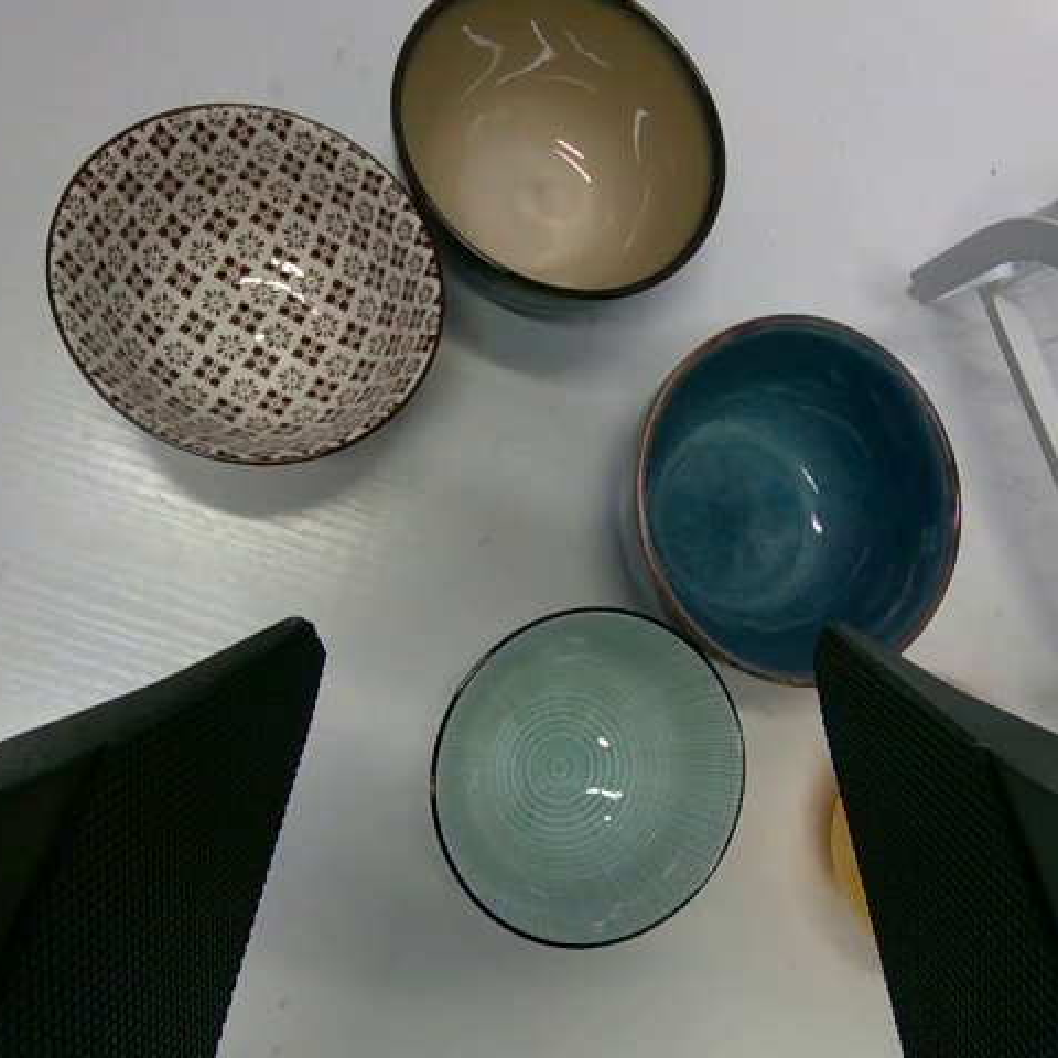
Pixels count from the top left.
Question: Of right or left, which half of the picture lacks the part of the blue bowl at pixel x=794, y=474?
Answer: Left.

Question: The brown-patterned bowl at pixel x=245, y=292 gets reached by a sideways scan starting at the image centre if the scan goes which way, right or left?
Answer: Left.

